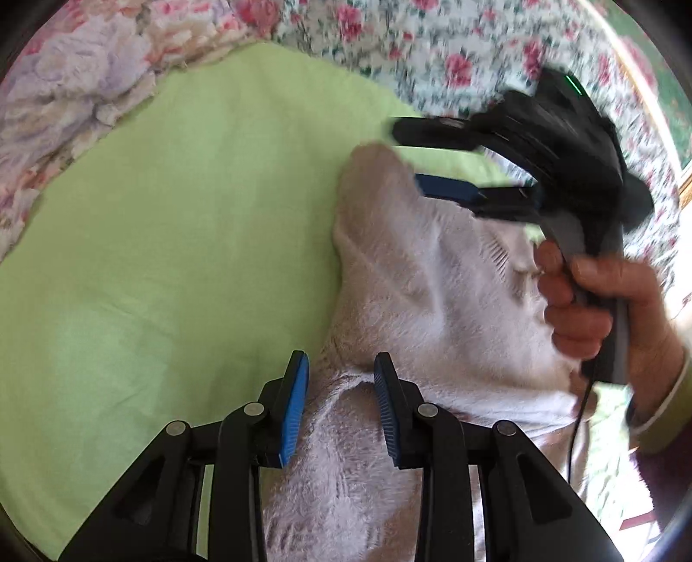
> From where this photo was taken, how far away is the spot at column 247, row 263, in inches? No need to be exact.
6
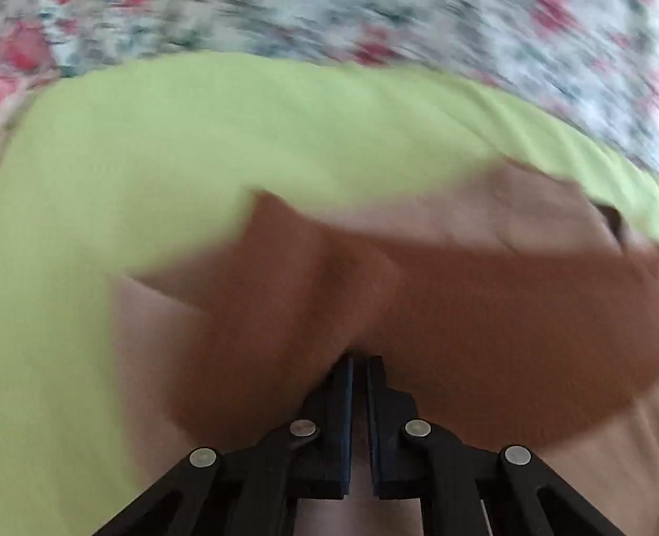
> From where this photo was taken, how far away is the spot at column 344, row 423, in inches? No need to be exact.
3
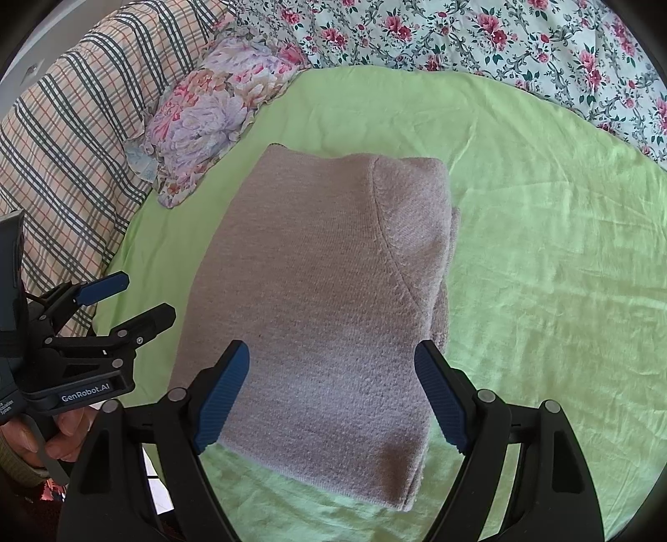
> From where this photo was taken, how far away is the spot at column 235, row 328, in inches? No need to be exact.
7
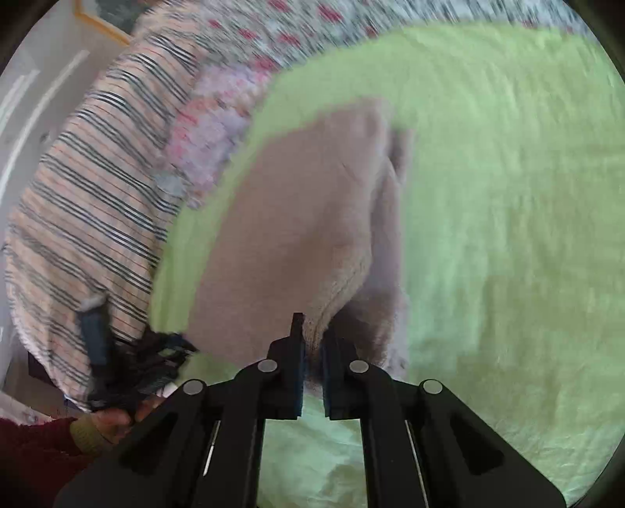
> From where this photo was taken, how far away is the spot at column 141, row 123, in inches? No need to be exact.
17
